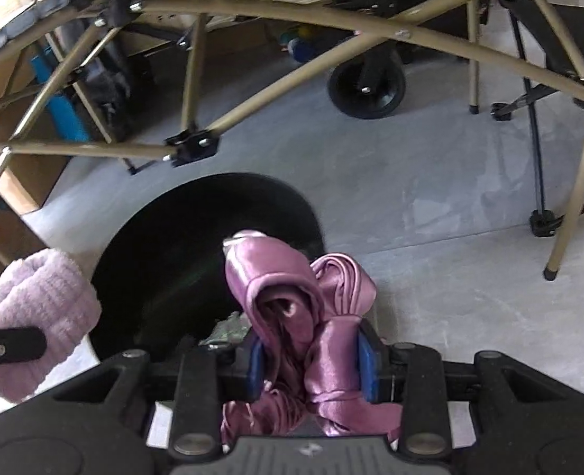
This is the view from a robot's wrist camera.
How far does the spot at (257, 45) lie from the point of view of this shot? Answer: around 123 cm
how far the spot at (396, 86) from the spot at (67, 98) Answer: around 86 cm
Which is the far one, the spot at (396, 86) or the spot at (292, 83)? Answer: the spot at (396, 86)
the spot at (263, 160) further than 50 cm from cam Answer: yes
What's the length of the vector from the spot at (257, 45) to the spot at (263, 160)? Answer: around 65 cm
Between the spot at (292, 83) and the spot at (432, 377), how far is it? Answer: around 28 cm
